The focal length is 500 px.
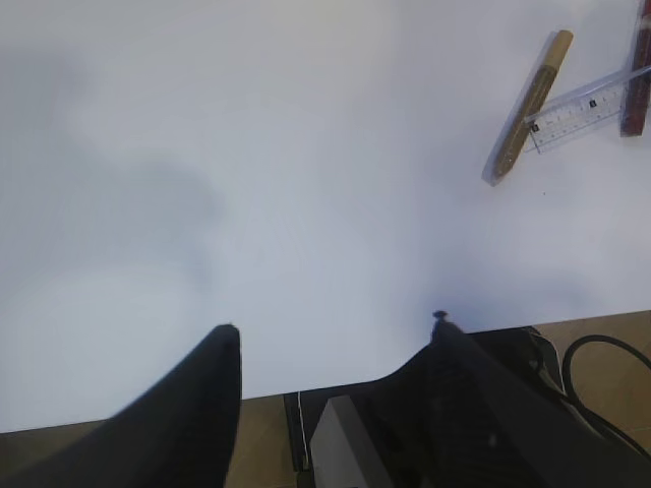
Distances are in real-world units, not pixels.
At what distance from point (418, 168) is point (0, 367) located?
1.054 ft

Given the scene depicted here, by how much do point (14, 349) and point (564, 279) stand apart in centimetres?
39.4

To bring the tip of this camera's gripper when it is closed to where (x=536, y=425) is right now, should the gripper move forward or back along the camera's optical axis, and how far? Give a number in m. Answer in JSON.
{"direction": "back", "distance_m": 0.044}

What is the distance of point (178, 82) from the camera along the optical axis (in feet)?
1.18

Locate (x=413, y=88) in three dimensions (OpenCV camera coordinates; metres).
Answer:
(0.066, -0.104, 0.377)

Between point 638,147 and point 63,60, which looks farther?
point 638,147

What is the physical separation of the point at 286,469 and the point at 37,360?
907 millimetres

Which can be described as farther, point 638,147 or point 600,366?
point 600,366

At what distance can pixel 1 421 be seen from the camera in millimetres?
337

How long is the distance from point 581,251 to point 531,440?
1.163ft

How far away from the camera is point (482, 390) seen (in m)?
0.09

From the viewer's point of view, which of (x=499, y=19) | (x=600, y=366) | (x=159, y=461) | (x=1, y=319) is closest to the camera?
(x=159, y=461)

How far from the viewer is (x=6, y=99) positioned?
346mm

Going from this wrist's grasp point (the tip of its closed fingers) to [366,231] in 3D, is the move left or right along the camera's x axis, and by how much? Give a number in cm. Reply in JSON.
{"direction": "right", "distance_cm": 2.8}

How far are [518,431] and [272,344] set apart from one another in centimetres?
29.5

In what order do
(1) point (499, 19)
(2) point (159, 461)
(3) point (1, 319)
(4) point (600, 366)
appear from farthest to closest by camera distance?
1. (4) point (600, 366)
2. (1) point (499, 19)
3. (3) point (1, 319)
4. (2) point (159, 461)

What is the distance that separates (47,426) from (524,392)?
1.160 ft

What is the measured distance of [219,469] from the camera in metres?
0.10

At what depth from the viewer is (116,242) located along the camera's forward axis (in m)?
0.35

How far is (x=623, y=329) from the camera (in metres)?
1.25

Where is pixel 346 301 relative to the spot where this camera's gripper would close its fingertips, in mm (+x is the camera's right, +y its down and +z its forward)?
(13, 22, 243)

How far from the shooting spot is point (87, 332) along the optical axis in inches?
13.57

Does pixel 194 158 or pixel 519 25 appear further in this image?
pixel 519 25

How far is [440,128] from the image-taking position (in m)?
0.38

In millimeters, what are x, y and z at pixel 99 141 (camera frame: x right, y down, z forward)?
(-157, -60, 351)

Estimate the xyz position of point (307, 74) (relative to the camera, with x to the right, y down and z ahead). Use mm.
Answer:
(-13, -112, 369)

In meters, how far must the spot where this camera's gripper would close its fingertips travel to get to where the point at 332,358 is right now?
0.25
